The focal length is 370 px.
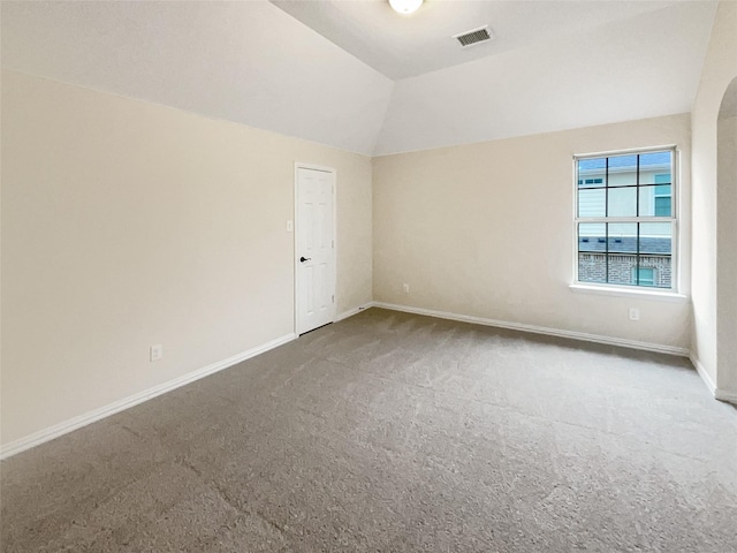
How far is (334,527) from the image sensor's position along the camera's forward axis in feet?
5.35

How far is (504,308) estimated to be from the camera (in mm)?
4688

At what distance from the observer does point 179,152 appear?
9.98 feet

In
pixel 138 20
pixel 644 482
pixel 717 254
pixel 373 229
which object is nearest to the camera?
pixel 644 482

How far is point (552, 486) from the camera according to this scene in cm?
188

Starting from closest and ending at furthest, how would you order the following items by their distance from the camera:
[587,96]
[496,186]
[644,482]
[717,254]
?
[644,482]
[717,254]
[587,96]
[496,186]

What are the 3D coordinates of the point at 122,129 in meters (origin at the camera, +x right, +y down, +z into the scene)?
(-1.78, -1.06, 2.68)

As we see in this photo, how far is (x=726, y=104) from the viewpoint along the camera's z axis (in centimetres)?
259

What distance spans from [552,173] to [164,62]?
3909 mm

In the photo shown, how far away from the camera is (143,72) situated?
261 centimetres

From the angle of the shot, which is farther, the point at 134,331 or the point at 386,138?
the point at 386,138

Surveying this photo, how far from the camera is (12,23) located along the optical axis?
2021mm

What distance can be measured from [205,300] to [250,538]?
7.20ft

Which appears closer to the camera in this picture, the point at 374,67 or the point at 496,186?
the point at 374,67

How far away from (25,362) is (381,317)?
3.71 m

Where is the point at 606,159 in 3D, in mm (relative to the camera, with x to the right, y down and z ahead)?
(2608, -1282, 4059)

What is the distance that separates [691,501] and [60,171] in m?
3.97

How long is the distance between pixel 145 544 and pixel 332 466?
0.89 metres

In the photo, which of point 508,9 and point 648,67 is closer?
point 508,9

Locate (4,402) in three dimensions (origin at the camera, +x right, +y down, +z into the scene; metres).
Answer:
(-2.17, 0.75, 2.20)

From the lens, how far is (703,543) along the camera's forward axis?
1.52 m

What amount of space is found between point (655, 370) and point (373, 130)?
13.4ft

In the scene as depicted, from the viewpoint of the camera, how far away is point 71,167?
2.43m
